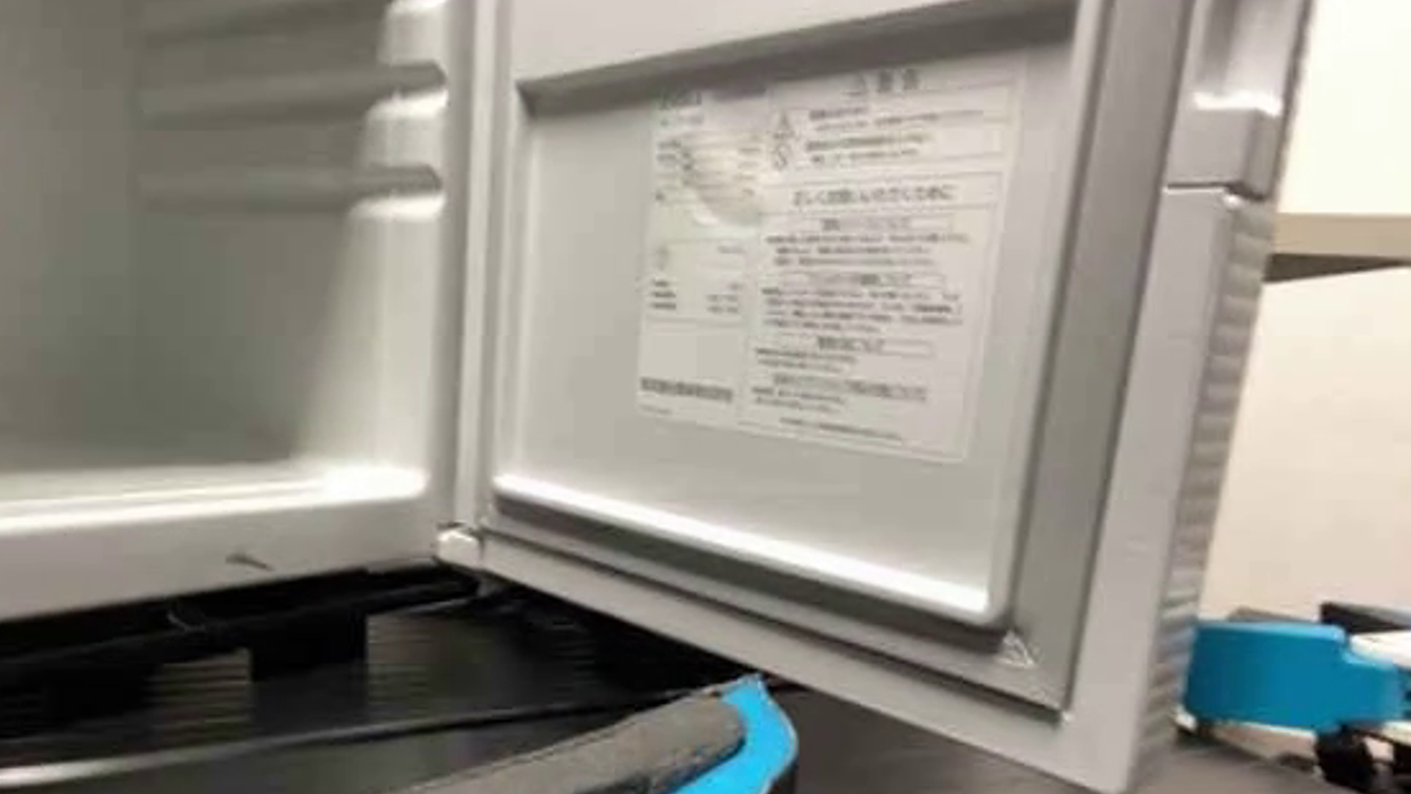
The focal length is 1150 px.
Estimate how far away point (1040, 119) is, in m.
0.32
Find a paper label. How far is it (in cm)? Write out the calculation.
Location: (828, 208)
Endpoints: (795, 437), (840, 76)
Size in the image = √((840 − 795)² + (437 − 76)²) = 364 px
True size ≈ 11.5 cm
Distance = focal length × true size ÷ size in the image = 1150 × 11.5 ÷ 364 = 36.3 cm
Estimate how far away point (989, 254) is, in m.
0.34
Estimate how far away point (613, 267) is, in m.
0.46
